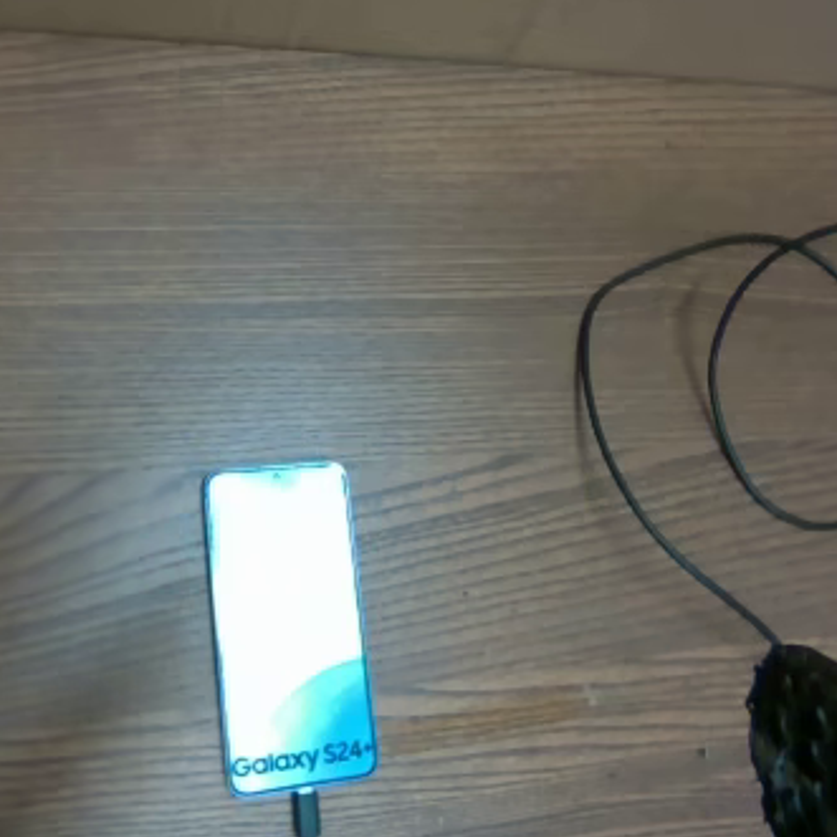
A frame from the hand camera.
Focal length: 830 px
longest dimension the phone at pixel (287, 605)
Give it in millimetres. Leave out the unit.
156
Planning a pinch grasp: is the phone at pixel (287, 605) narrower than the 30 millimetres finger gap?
No.
